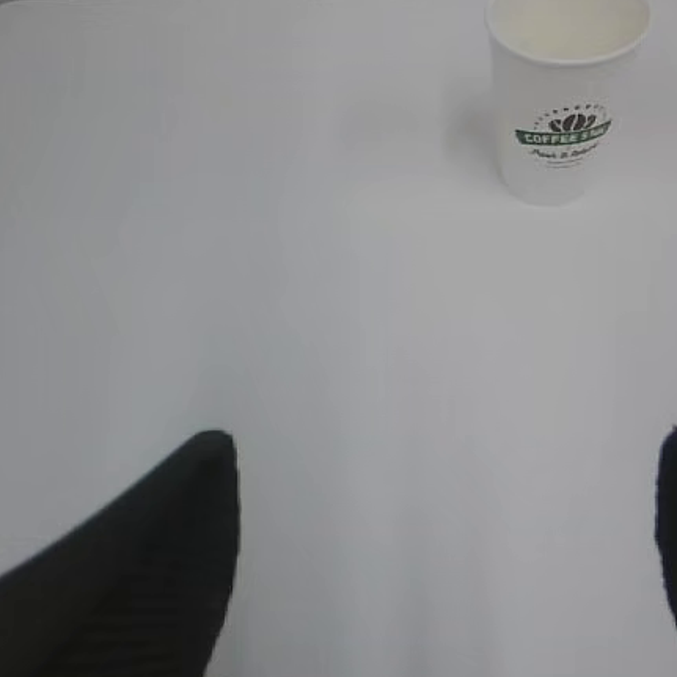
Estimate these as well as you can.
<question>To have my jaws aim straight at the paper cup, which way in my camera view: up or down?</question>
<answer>up</answer>
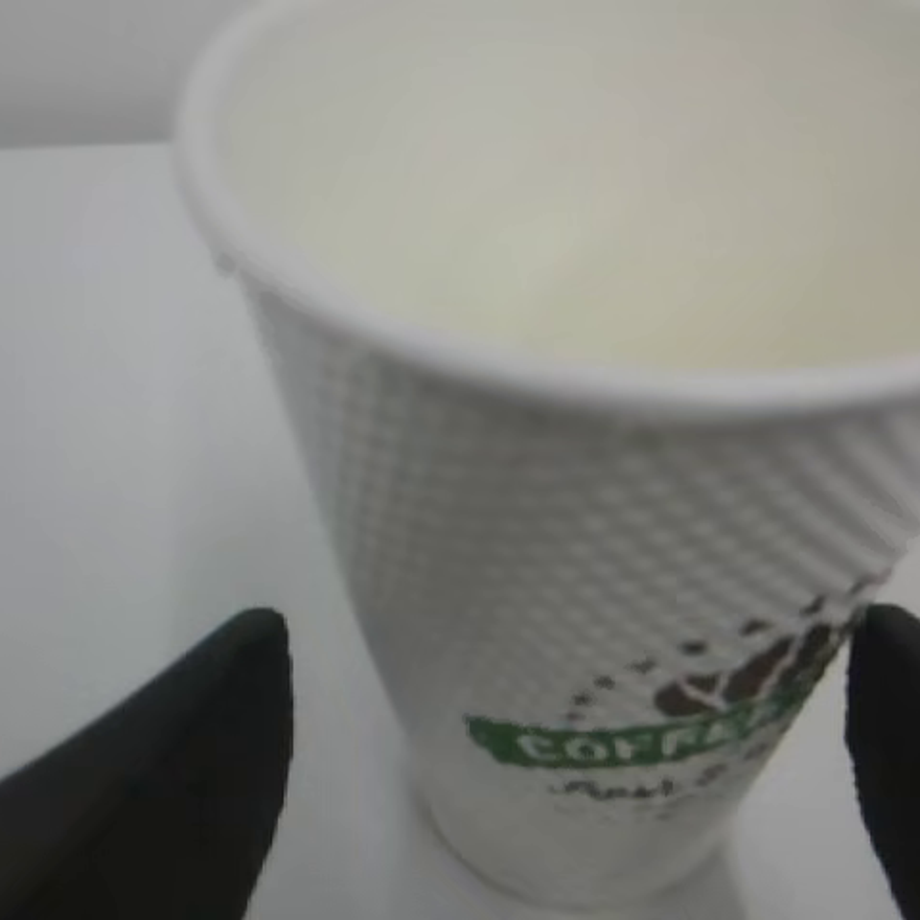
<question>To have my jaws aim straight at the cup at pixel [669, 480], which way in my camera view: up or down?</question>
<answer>up</answer>
